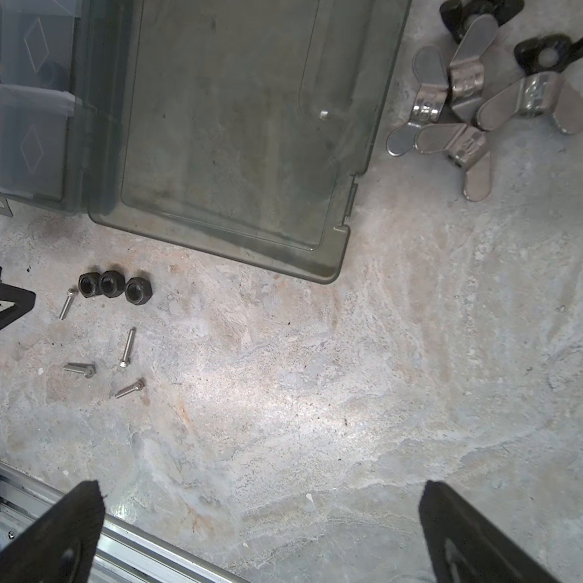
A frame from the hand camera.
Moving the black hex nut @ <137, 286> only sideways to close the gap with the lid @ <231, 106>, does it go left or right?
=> Right
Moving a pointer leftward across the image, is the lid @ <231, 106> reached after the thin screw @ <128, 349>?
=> No
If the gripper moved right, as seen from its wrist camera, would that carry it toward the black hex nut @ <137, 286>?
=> No
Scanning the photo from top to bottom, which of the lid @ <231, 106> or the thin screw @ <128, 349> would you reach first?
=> The lid
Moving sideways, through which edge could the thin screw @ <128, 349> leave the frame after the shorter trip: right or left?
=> Left
